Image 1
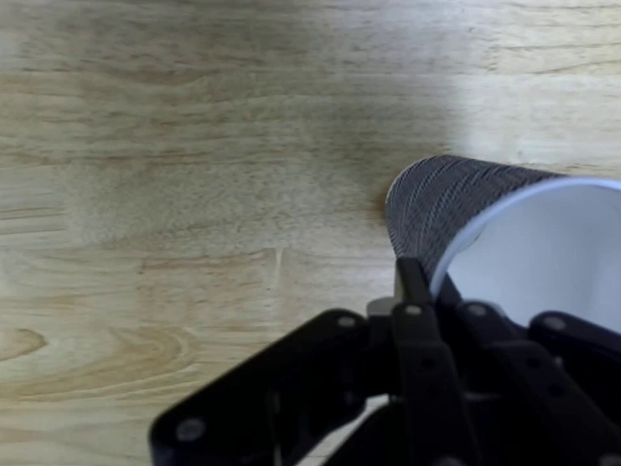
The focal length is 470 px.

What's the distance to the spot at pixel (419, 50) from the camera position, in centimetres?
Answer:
26
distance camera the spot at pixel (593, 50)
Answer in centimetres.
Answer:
26
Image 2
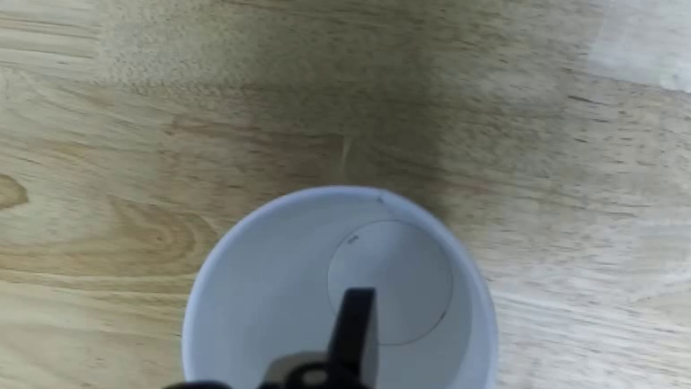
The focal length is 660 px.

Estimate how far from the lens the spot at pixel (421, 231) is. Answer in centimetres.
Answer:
31
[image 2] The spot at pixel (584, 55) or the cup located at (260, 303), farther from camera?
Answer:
spot at pixel (584, 55)
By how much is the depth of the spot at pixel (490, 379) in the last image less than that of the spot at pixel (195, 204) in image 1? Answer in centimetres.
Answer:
11
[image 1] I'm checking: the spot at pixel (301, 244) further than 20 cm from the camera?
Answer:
yep
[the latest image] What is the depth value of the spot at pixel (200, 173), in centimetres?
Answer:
33
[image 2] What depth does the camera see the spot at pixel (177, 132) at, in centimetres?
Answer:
33
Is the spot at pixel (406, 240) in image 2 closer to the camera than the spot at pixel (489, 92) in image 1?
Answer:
nope
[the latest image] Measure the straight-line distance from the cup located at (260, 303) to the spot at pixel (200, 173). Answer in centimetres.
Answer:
12
